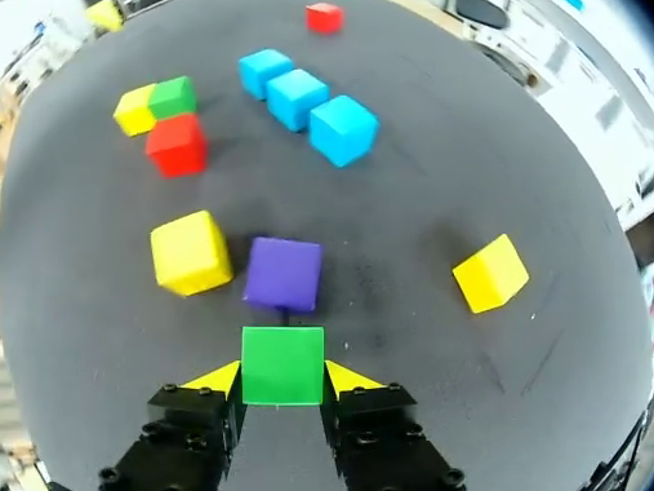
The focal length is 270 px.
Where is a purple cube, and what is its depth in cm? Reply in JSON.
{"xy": [283, 271], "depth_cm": 11.5}
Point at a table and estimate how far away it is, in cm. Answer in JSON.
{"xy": [439, 379], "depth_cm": 12.7}
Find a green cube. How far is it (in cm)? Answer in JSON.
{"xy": [283, 361], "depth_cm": 9.4}
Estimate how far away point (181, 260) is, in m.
0.119
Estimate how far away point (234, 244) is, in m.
0.153
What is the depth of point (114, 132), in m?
0.192
